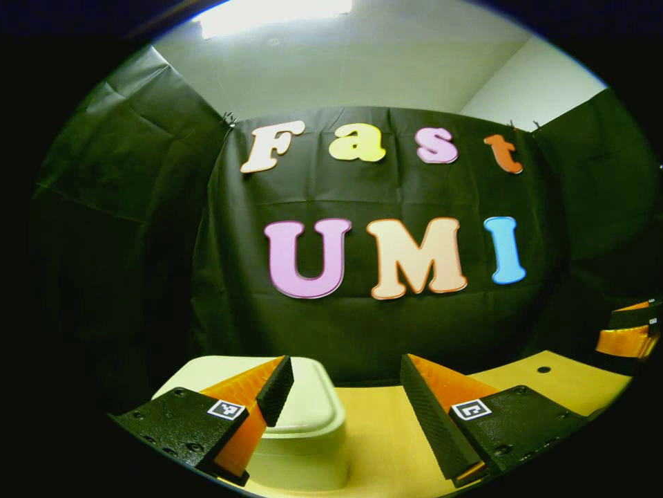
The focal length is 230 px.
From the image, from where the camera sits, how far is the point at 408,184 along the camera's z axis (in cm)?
75.6

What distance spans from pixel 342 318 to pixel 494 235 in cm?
65.4

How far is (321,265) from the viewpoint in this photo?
0.747 meters

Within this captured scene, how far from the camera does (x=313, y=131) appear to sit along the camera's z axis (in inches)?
33.82

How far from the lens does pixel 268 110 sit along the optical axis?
5.948ft

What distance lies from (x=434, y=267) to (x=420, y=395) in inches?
26.51

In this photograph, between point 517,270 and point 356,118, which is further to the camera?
point 356,118

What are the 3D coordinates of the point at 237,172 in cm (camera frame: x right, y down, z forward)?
(-42.4, -38.1, 85.3)

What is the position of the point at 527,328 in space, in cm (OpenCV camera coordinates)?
(76.3, 36.0, 53.9)

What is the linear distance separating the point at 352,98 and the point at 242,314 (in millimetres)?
2217

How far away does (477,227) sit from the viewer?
0.671 metres

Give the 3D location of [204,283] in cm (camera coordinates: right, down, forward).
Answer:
(-53.7, 16.0, 80.2)

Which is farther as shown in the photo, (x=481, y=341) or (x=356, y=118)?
(x=356, y=118)

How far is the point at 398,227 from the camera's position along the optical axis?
2.367ft

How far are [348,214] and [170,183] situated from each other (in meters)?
0.689

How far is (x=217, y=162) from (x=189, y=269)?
571 millimetres

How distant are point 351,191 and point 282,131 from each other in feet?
1.708

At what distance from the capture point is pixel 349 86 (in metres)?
1.484

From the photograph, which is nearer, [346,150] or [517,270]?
[517,270]

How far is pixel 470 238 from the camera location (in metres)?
0.672

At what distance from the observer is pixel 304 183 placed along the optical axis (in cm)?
79.9
